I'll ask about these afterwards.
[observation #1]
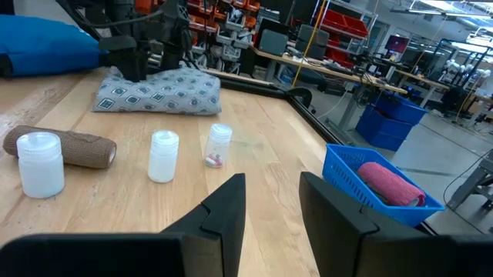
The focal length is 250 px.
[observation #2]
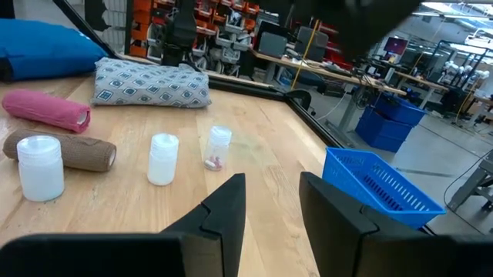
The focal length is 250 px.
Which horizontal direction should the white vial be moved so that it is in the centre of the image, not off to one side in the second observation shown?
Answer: right
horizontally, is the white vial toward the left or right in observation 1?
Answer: left
